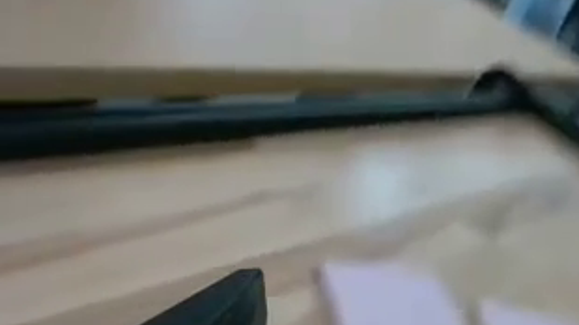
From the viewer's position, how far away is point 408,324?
31.4 cm

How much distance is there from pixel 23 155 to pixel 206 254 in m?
0.111

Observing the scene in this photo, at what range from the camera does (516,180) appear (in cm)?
54.3

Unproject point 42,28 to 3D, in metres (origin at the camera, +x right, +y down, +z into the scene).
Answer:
(-0.173, -0.095, 0.470)

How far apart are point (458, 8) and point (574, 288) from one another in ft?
2.608

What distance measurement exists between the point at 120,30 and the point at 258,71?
113 millimetres

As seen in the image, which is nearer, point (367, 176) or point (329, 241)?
point (329, 241)

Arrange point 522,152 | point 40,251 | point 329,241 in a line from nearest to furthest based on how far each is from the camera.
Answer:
1. point 40,251
2. point 329,241
3. point 522,152

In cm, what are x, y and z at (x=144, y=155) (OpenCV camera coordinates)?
(-8.5, -0.3, 38.4)

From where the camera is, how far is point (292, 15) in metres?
0.704

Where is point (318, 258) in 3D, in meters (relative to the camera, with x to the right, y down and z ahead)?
(0.017, 0.056, 0.350)

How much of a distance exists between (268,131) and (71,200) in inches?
6.53

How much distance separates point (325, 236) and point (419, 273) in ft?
0.202

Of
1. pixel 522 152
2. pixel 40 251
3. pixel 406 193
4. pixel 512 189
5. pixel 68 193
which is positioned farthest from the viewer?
pixel 522 152

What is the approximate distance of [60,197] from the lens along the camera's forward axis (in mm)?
329

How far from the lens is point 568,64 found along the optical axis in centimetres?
107.3

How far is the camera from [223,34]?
0.583 m

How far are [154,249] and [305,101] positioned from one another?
22.2 centimetres

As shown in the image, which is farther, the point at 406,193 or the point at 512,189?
the point at 512,189

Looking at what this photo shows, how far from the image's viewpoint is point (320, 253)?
1.164ft

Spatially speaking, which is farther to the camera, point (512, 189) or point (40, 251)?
point (512, 189)

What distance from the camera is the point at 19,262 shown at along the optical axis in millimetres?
284

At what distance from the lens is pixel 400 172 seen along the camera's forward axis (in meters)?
0.478
